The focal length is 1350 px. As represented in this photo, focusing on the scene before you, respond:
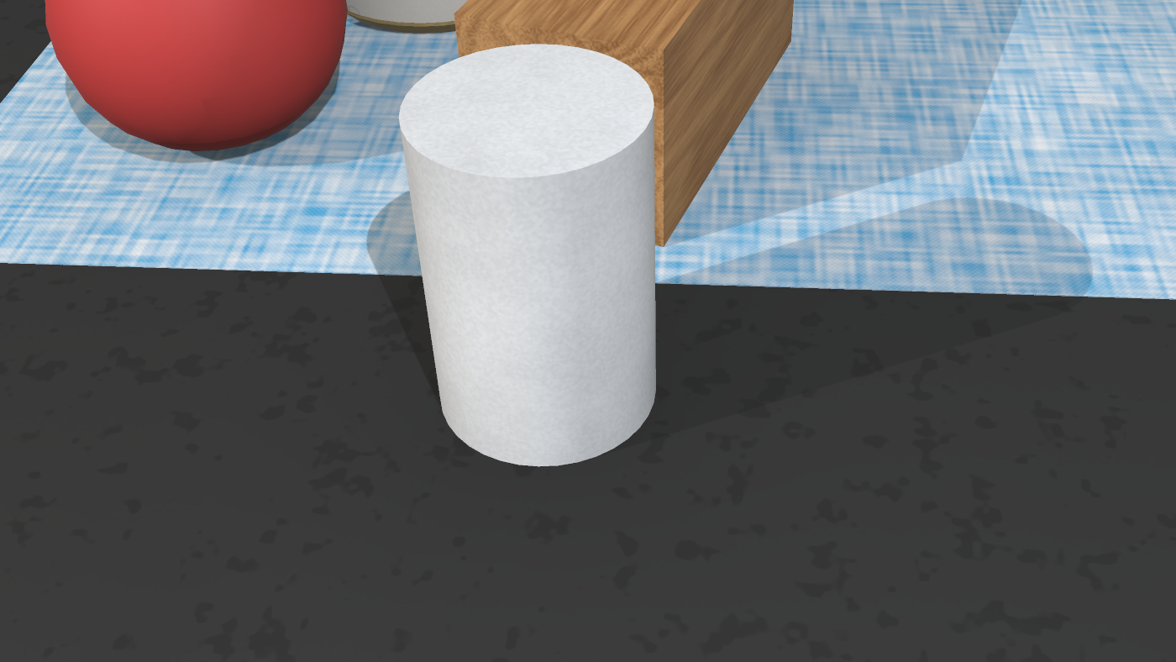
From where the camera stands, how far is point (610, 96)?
0.673ft

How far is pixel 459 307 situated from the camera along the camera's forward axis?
8.25 inches

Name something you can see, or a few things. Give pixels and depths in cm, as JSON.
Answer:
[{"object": "cylinder", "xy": [537, 247], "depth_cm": 19.7}]

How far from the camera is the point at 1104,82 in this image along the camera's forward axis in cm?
31.3

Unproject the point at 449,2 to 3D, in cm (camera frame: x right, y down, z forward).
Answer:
(-3.4, -8.1, 33.4)

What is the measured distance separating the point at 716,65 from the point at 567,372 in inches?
3.64

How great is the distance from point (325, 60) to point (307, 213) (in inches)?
1.33

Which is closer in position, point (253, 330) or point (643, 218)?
point (643, 218)

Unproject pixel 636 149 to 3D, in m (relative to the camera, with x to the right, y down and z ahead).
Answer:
(0.007, -0.026, 0.197)

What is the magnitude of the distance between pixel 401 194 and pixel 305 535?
95 mm

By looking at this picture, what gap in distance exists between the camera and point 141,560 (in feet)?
0.703

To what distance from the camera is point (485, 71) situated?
0.212 m

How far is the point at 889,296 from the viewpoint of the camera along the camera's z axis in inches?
10.13

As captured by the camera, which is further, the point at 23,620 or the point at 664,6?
the point at 664,6

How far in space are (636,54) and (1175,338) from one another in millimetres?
111

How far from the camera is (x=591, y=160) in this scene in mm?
192

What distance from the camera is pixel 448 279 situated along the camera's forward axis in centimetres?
20.7

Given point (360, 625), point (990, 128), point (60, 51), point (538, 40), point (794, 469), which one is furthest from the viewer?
point (990, 128)
